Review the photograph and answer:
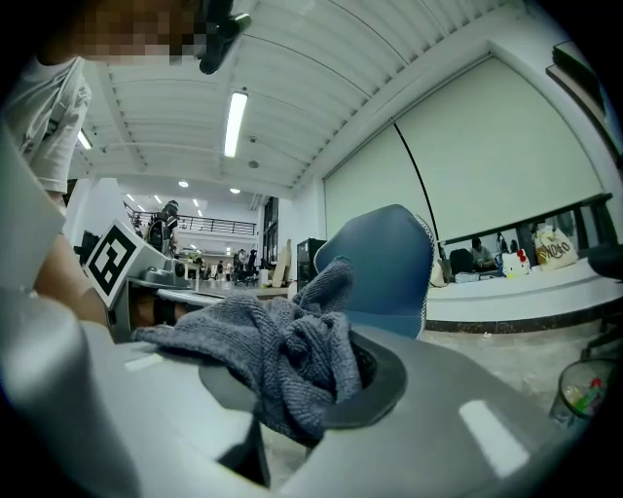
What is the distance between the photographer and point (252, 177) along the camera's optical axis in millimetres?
3299

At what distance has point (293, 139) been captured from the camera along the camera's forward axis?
2.327 metres

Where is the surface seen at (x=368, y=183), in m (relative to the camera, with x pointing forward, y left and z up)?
(2.016, -0.893, 0.953)

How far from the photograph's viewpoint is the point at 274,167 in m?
3.032

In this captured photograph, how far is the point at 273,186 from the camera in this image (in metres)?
3.642

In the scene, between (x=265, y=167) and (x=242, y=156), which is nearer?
(x=242, y=156)

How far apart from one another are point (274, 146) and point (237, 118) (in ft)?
3.454

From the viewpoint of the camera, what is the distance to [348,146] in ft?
7.055

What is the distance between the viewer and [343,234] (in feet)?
2.132

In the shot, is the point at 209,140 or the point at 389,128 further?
the point at 209,140

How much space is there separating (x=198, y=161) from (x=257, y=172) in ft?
4.521

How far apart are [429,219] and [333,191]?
72.47 inches

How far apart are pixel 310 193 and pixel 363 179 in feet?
4.293

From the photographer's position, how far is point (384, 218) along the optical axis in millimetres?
497

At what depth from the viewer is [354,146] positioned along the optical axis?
2131 mm

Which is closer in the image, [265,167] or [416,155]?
[416,155]

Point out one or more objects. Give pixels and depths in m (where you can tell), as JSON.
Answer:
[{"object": "cloth", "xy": [282, 361]}, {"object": "chair", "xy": [382, 271], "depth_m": 0.441}]

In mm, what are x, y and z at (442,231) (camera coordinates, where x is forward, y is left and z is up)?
(1151, -1313, 157)
